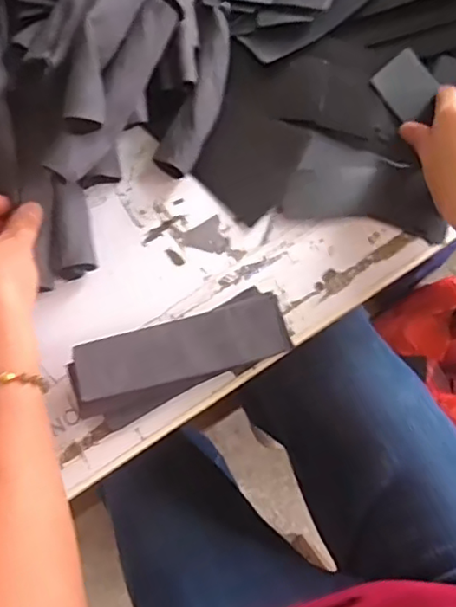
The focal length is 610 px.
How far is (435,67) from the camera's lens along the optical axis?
0.532 metres

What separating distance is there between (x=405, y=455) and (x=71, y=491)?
0.265 meters

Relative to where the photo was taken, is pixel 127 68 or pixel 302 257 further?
pixel 302 257

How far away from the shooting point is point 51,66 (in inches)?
16.16

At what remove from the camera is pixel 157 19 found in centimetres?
44.5

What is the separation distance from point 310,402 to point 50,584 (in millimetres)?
258

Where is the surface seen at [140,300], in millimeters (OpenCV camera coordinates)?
(-70, -2, 484)

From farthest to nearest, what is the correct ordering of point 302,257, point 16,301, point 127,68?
point 302,257
point 127,68
point 16,301

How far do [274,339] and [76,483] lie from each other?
7.14 inches

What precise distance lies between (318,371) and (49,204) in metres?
0.253

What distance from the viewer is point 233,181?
0.511 meters

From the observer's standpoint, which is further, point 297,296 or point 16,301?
point 297,296

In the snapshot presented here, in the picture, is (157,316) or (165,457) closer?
(157,316)

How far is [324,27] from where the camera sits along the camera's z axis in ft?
1.701

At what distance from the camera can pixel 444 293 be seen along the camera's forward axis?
100.9 cm

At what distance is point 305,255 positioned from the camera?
0.500 m

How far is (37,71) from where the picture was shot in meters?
0.410

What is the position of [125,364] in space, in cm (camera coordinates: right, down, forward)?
(-7.4, 4.5, 43.8)

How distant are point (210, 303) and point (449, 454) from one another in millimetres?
236

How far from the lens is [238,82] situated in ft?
1.717

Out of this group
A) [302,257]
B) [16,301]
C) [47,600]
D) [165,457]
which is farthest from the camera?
[165,457]

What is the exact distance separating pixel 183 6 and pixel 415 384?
36.4 cm

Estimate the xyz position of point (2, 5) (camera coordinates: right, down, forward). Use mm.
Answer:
(-164, -216, 449)
